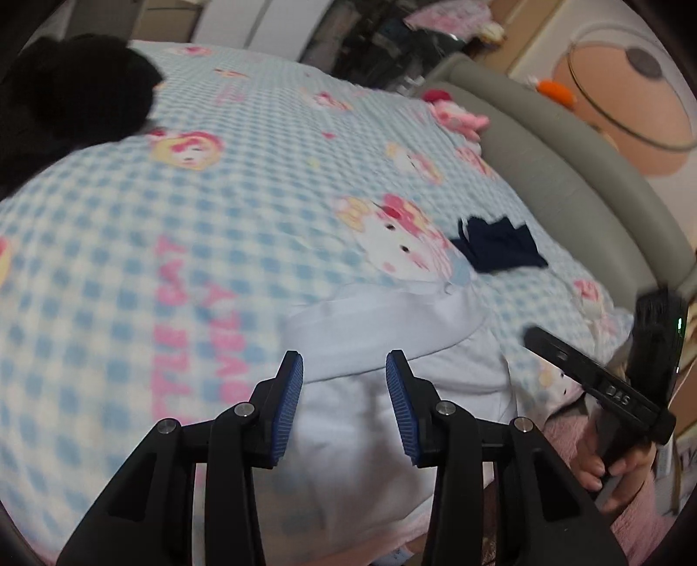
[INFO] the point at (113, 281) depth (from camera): 14 centimeters
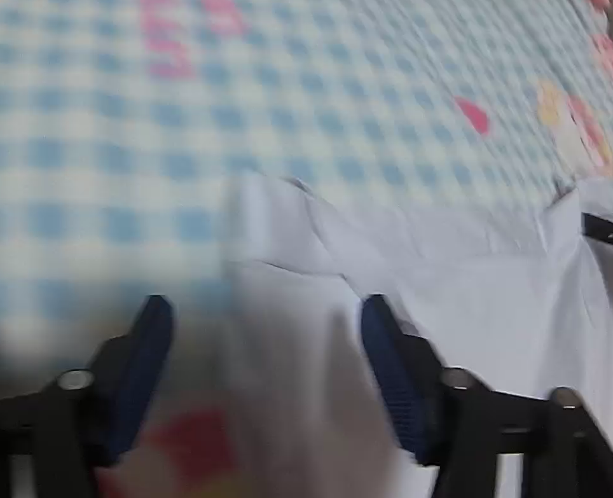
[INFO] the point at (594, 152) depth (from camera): 38 centimeters
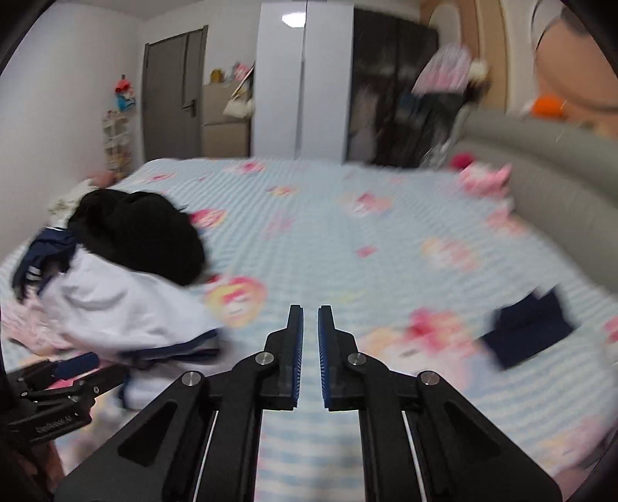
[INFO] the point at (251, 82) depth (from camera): 166 centimeters
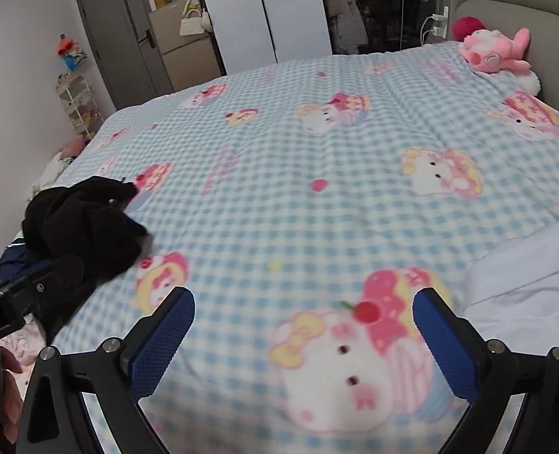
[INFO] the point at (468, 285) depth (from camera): 25 centimeters
